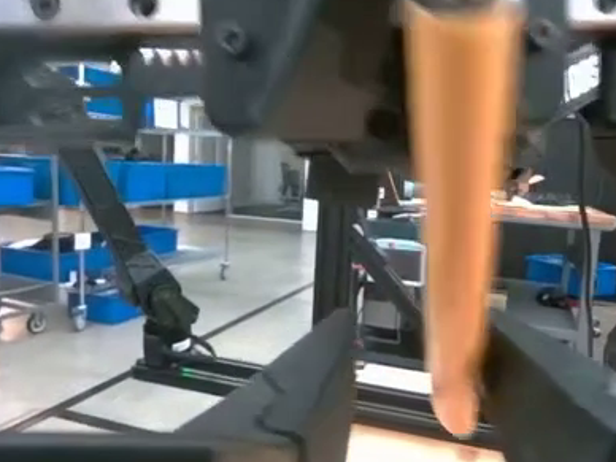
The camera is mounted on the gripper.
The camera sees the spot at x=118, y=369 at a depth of two hundred seventy-two centimetres.
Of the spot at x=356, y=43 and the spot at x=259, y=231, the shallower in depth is the spot at x=356, y=43.
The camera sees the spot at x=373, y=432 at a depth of sixty-one centimetres.
